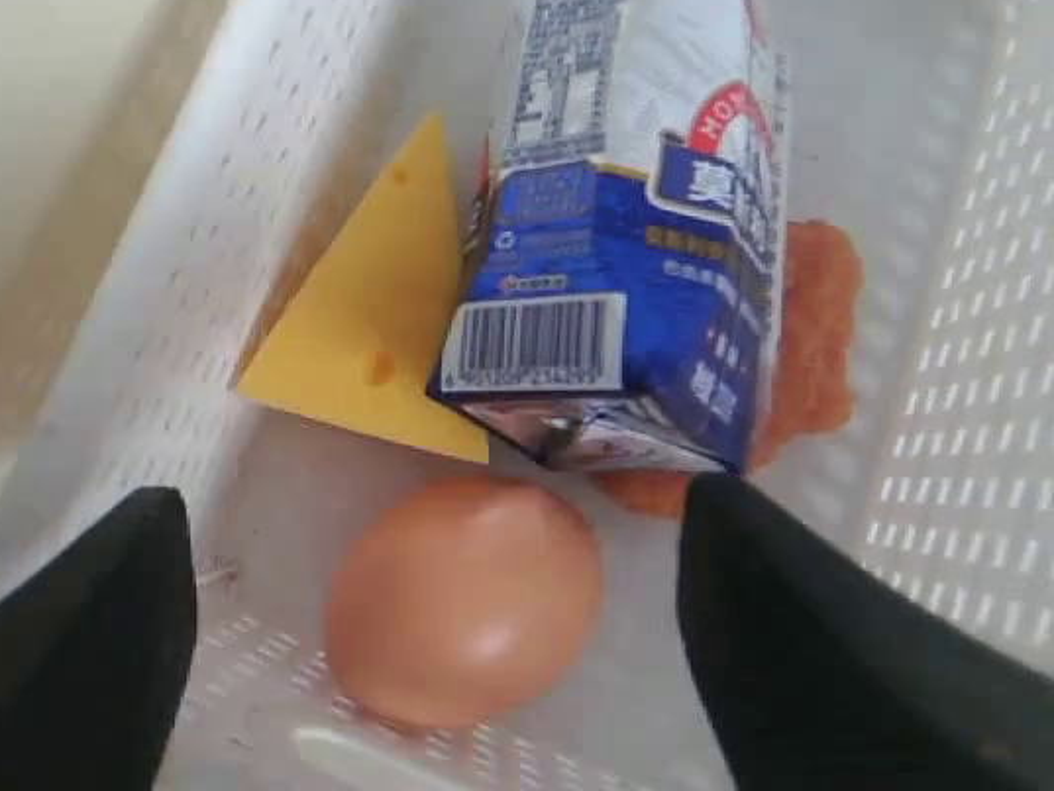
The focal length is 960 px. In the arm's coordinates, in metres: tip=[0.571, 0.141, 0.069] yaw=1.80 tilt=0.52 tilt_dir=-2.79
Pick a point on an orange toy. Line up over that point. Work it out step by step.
Orange toy: pixel (809, 342)
Spot straight below the gripper: (446, 518)
Gap right in the picture ≈ 0.072 m
Gap up in the picture ≈ 0.034 m
Picture right, in the arm's axes = (cos(yaw), sin(yaw)) = (cos(1.80), sin(1.80)) = (-0.227, 0.974)
Picture up, in the arm's axes = (-sin(yaw), cos(yaw)) = (-0.974, -0.227)
Move = gap right × picture right + gap up × picture up = 0.072 × (-0.227, 0.974) + 0.034 × (-0.974, -0.227) = (-0.049, 0.062) m
Goal = tip + move = (0.571, 0.141) + (-0.049, 0.062) = (0.522, 0.203) m
Distance to move = √((-0.049)² + 0.062²) = 0.079 m
Lined up before moving (within 0.02 m)? 0.079 ≥ 0.02, so no
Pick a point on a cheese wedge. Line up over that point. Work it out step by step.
Cheese wedge: pixel (377, 309)
Spot straight below the gripper: (446, 518)
Gap right in the picture ≈ -0.014 m
Gap up in the picture ≈ 0.038 m
Picture right, in the arm's axes = (cos(yaw), sin(yaw)) = (cos(1.80), sin(1.80)) = (-0.227, 0.974)
Picture up, in the arm's axes = (-sin(yaw), cos(yaw)) = (-0.974, -0.227)
Move = gap right × picture right + gap up × picture up = -0.014 × (-0.227, 0.974) + 0.038 × (-0.974, -0.227) = (-0.034, -0.022) m
Goal = tip + move = (0.571, 0.141) + (-0.034, -0.022) = (0.537, 0.119) m
Distance to move = √((-0.034)² + (-0.022)²) = 0.040 m
Lined up before moving (within 0.02 m)? 0.040 ≥ 0.02, so no
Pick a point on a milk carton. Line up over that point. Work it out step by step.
Milk carton: pixel (631, 183)
Spot straight below the gripper: (446, 518)
Gap right in the picture ≈ 0.030 m
Gap up in the picture ≈ 0.056 m
Picture right, in the arm's axes = (cos(yaw), sin(yaw)) = (cos(1.80), sin(1.80)) = (-0.227, 0.974)
Picture up, in the arm's axes = (-sin(yaw), cos(yaw)) = (-0.974, -0.227)
Move = gap right × picture right + gap up × picture up = 0.030 × (-0.227, 0.974) + 0.056 × (-0.974, -0.227) = (-0.061, 0.017) m
Goal = tip + move = (0.571, 0.141) + (-0.061, 0.017) = (0.510, 0.158) m
Distance to move = √((-0.061)² + 0.017²) = 0.063 m
Lined up before moving (within 0.02 m)? 0.063 ≥ 0.02, so no
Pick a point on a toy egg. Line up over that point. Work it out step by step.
Toy egg: pixel (466, 607)
Spot straight below the gripper: (446, 518)
Gap right in the picture ≈ 0.004 m
Gap up in the picture ≈ -0.014 m
Picture right, in the arm's axes = (cos(yaw), sin(yaw)) = (cos(1.80), sin(1.80)) = (-0.227, 0.974)
Picture up, in the arm's axes = (-sin(yaw), cos(yaw)) = (-0.974, -0.227)
Move = gap right × picture right + gap up × picture up = 0.004 × (-0.227, 0.974) + (-0.014) × (-0.974, -0.227) = (0.013, 0.007) m
Goal = tip + move = (0.571, 0.141) + (0.013, 0.007) = (0.584, 0.148) m
Distance to move = √(0.013² + 0.007²) = 0.015 m
Lined up before moving (within 0.02 m)? 0.015 < 0.02, so yes
